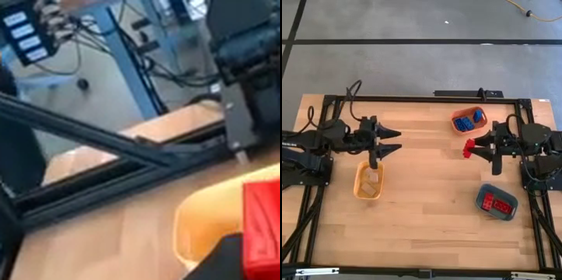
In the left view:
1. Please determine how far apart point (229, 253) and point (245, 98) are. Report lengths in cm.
It comes to 61.1 cm.
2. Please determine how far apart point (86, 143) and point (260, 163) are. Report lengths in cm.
It comes to 20.4 cm.
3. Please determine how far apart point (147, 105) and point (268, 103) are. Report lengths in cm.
It comes to 149.6 cm.
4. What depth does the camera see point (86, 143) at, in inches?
Close to 28.5 in.
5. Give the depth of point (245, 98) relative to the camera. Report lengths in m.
Depth: 0.695 m.
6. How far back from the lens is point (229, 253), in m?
0.098 m or so.
